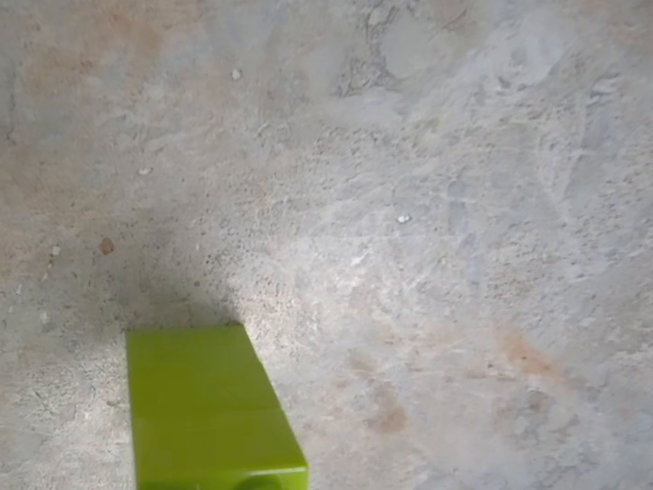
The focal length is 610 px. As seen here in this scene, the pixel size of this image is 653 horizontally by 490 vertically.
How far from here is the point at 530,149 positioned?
0.545ft

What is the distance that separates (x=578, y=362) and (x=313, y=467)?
0.082 meters

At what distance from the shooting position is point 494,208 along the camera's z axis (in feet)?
0.554

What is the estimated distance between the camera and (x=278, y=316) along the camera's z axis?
0.158 m

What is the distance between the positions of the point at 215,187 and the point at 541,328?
0.102 meters

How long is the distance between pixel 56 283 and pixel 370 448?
0.102 metres

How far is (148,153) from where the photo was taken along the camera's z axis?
133mm

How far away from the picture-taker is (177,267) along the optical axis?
0.474 feet

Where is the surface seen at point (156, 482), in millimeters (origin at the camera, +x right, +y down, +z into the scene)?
(-30, 39, 99)

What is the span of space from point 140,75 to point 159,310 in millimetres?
51

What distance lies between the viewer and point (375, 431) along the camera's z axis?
0.593 feet

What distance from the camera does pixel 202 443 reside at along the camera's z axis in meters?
0.109

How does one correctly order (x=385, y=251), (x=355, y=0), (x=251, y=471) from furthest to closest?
1. (x=385, y=251)
2. (x=355, y=0)
3. (x=251, y=471)

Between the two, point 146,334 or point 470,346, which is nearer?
point 146,334

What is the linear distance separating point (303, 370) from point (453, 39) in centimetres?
8.1

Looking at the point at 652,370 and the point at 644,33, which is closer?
the point at 644,33

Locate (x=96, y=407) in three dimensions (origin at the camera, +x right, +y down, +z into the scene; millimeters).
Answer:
(-60, 40, 149)

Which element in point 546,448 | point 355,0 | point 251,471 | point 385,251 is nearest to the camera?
point 251,471

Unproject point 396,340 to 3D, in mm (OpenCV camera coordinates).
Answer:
(17, 25, 172)

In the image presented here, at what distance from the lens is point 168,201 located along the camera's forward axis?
0.138 metres

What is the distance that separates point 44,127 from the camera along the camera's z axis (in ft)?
0.406

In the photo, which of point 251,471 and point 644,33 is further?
point 644,33

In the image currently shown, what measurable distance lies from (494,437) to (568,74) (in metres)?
0.097
